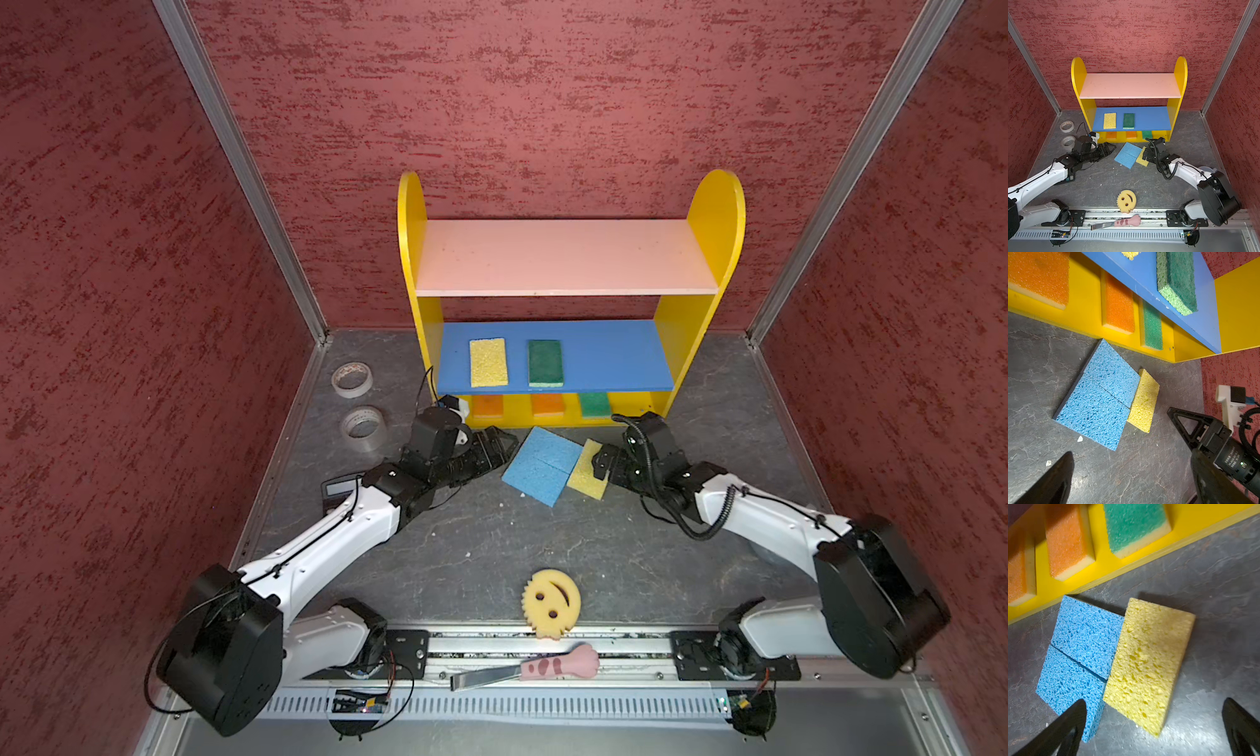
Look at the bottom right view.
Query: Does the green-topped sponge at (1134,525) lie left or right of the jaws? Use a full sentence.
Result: To bring the tool in line with the green-topped sponge at (1134,525), nudge it left.
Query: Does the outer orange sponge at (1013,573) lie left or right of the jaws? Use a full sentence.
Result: To bring the tool in line with the outer orange sponge at (1013,573), nudge it left.
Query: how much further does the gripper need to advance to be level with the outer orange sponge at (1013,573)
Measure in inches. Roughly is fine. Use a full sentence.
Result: The remaining forward travel before the fingers are even with the outer orange sponge at (1013,573) is 8 inches.
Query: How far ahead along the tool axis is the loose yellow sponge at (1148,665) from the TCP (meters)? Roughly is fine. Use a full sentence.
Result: The forward offset of the loose yellow sponge at (1148,665) from the gripper's fingertips along the gripper's pointing direction is 0.06 meters.
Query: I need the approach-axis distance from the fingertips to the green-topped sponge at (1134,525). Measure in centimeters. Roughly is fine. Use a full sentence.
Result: Measured along the approach axis, the fingertips are short of the green-topped sponge at (1134,525) by 12 centimeters.
